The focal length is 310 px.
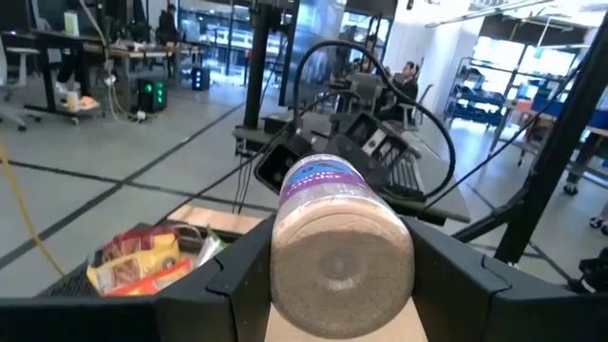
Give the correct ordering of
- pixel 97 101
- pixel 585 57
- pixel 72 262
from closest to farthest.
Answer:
1. pixel 585 57
2. pixel 72 262
3. pixel 97 101

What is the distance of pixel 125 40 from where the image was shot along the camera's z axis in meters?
4.25

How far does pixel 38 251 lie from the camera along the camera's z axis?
168.5 cm

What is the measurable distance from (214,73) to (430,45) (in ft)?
11.75

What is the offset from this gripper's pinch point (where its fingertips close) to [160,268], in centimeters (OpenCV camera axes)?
(-22.1, 11.7, 33.2)

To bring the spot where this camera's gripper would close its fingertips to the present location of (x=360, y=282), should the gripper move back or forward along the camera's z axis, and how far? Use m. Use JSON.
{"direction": "back", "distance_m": 0.023}

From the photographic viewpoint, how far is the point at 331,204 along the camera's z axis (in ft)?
0.28

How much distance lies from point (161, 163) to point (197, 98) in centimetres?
272.9

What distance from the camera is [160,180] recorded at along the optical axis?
8.731 feet

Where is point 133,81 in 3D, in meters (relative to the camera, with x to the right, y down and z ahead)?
(-2.408, -1.297, 4.251)

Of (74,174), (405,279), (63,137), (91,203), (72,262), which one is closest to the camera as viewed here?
(405,279)

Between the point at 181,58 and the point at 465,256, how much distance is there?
19.319 ft

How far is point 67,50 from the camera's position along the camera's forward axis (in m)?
3.67

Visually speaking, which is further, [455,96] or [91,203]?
[455,96]

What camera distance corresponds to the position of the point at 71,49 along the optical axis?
144.23 inches

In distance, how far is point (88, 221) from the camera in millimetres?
1992

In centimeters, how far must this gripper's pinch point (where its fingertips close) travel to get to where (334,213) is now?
2.6

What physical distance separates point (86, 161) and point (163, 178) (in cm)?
73.4

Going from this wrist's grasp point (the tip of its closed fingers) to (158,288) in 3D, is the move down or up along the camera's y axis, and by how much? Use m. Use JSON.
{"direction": "down", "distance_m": 0.137}

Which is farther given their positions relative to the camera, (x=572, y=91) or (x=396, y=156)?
(x=572, y=91)

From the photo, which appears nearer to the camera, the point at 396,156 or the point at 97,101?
the point at 396,156

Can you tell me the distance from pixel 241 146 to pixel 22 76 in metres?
3.52

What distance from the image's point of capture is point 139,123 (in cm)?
392.4

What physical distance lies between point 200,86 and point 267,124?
15.985 feet

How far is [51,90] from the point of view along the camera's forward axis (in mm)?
3502

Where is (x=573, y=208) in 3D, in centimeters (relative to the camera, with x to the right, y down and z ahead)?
(312.2, 39.9, 356.2)

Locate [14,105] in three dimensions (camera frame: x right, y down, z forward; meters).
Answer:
(-3.316, -0.778, 3.466)
